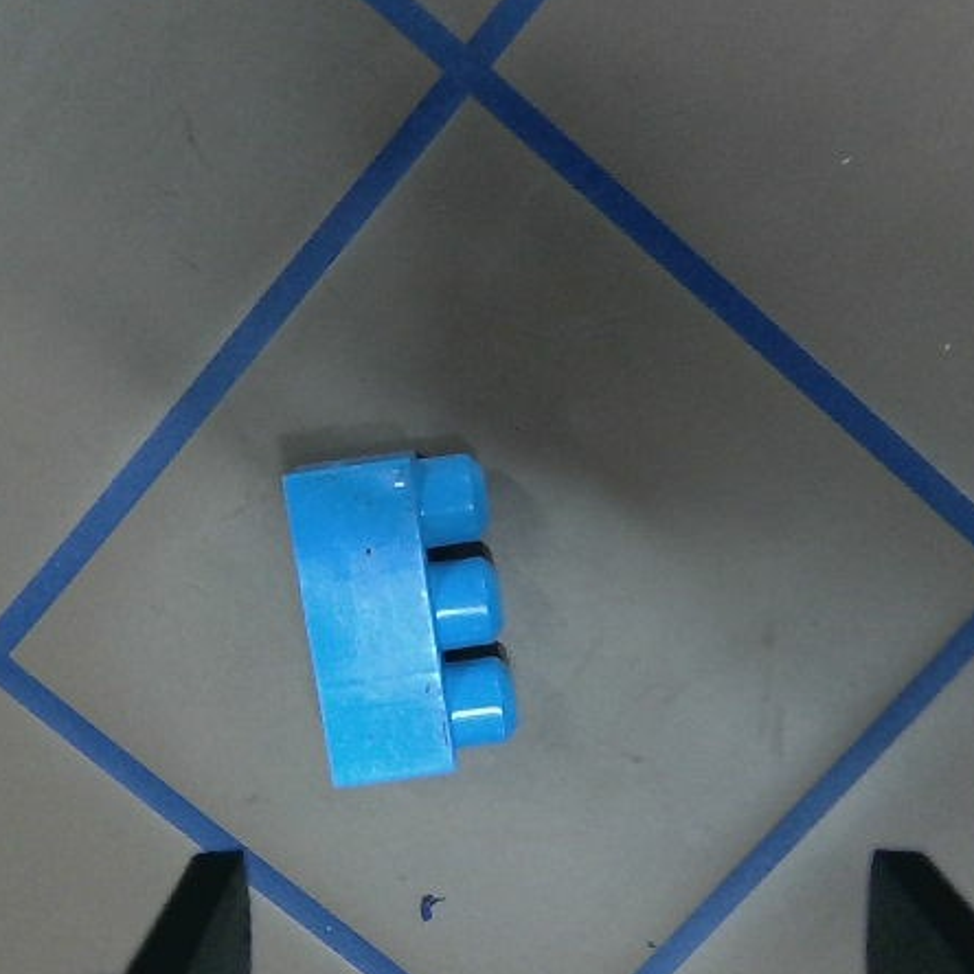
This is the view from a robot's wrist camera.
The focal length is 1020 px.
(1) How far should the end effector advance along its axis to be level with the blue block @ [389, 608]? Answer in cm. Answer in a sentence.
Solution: Along the gripper's pointing direction, the blue block @ [389, 608] lies ahead of the fingertips by 13.4 centimeters.
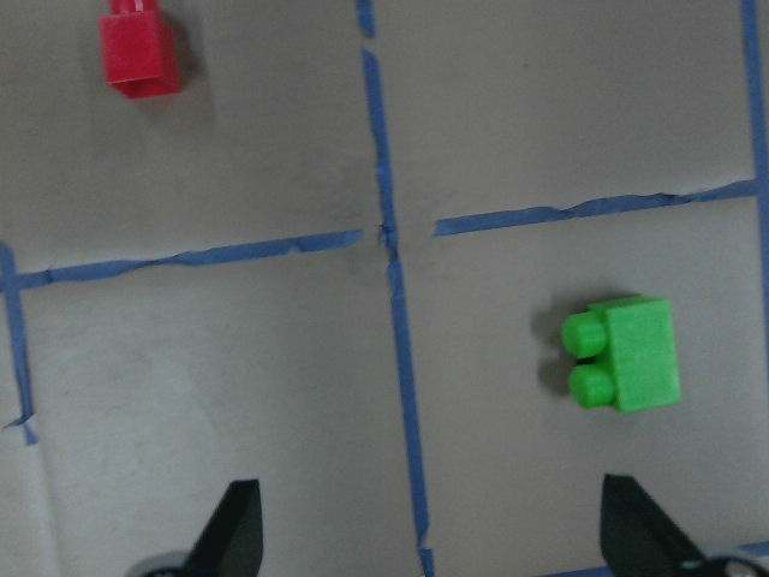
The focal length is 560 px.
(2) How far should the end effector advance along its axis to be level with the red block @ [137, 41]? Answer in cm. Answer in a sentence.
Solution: Along the gripper's pointing direction, the red block @ [137, 41] lies ahead of the fingertips by 16.5 centimeters.
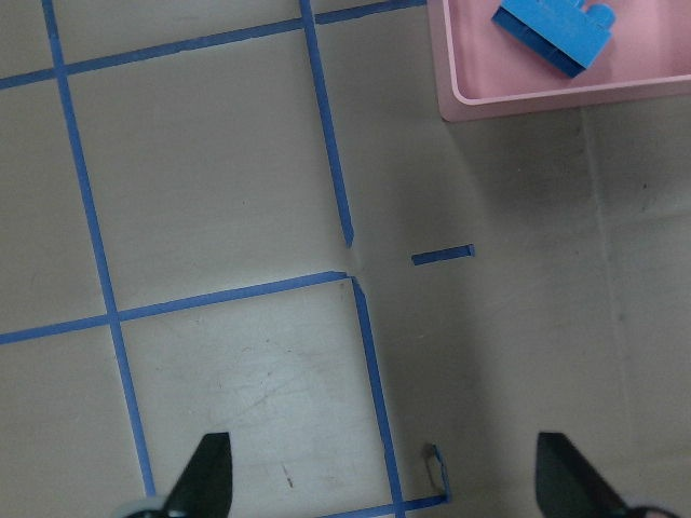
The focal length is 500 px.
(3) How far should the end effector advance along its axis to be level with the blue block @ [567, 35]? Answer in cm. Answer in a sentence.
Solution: Along the gripper's pointing direction, the blue block @ [567, 35] lies ahead of the fingertips by 30.1 centimeters.
